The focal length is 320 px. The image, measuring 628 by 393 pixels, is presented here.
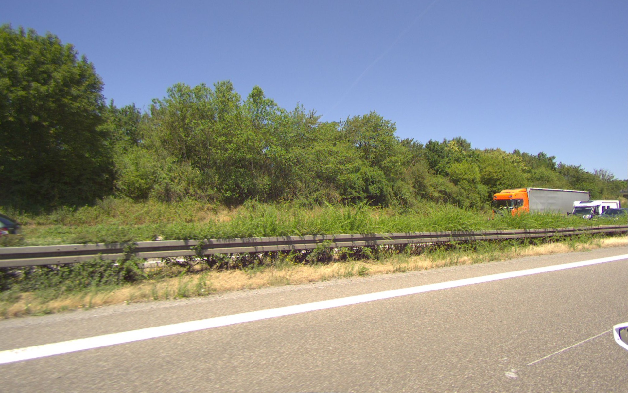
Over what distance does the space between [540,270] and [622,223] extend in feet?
47.5

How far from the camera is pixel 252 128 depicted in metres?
30.8

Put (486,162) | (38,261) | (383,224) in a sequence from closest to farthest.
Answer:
1. (38,261)
2. (383,224)
3. (486,162)

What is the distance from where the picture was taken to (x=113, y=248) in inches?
224

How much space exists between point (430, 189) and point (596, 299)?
1577 inches

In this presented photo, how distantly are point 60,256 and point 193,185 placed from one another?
949 inches

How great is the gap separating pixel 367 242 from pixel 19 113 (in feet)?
82.5

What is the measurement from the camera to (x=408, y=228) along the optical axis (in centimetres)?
903

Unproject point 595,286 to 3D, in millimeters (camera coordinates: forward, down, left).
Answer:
(6036, 1567, -5236)

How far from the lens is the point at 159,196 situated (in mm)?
27266

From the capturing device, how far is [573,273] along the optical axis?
7102 mm

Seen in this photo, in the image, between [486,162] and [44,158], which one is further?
[486,162]

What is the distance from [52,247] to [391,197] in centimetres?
3690

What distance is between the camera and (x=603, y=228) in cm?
1593

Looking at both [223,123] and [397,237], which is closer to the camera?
[397,237]

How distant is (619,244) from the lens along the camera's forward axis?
1262 cm

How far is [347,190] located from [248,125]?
1300 centimetres

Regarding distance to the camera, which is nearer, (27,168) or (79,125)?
(27,168)

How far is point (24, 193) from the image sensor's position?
22.4 meters

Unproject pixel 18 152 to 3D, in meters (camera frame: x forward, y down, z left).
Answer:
(24.45, -3.35, 22.65)

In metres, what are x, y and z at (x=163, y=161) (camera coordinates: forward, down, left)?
(27.76, -3.10, 13.20)

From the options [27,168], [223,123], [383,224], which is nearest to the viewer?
[383,224]

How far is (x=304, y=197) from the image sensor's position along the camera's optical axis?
108 feet
